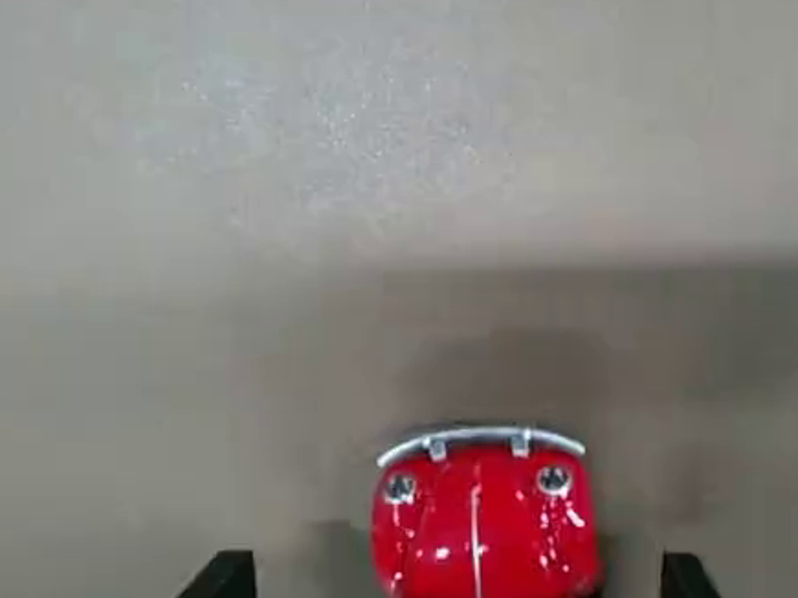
The alignment correction needed for the red car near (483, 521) in the gripper frame is 0.5cm to the right and 1.7cm up.
The red car is at a depth of 13.6cm.
